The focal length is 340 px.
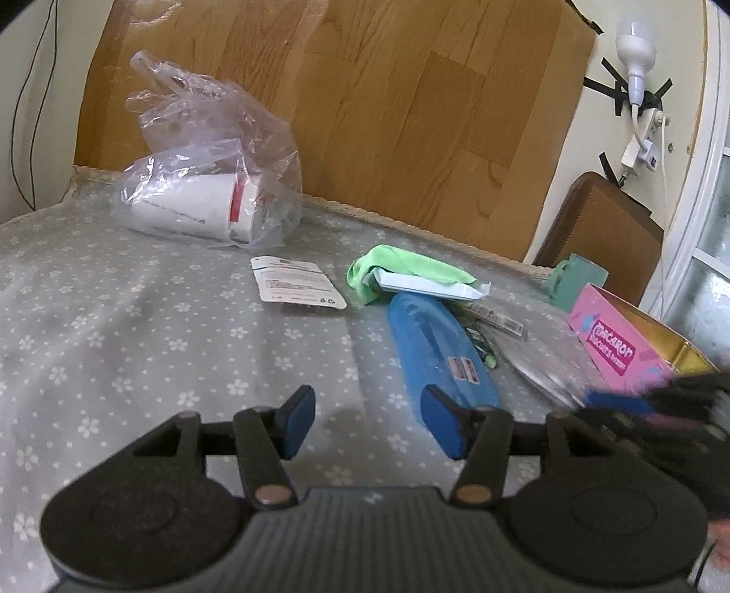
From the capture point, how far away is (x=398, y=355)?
0.238 m

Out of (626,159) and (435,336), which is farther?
(626,159)

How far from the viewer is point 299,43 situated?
12.55 inches

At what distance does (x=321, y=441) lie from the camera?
15.1 centimetres

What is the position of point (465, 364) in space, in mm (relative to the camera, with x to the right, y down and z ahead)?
(54, 34, 191)

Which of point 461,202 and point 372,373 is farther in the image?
point 461,202

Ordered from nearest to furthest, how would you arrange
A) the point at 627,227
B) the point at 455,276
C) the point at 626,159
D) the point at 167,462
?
the point at 167,462 < the point at 455,276 < the point at 626,159 < the point at 627,227

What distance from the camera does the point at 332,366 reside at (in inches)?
8.05

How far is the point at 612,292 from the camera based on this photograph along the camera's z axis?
566 mm

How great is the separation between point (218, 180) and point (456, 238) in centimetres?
34.7

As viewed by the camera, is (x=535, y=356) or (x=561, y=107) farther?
(x=561, y=107)

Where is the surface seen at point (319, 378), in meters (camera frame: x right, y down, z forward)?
(-0.032, 0.042, 0.192)

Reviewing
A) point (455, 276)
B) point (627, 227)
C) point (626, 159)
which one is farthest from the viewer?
point (627, 227)

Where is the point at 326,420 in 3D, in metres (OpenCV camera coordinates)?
(-0.024, 0.058, 0.164)

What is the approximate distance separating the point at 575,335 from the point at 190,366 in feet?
1.519

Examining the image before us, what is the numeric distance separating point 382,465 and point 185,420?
9.7cm

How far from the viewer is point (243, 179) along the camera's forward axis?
12.61 inches

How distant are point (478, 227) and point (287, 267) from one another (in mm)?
320

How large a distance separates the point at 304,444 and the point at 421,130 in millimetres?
408

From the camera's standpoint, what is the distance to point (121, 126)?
32.7 centimetres

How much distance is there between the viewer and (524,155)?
437 millimetres

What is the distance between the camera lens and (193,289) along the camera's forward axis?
23.3 cm

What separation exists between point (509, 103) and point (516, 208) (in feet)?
0.550
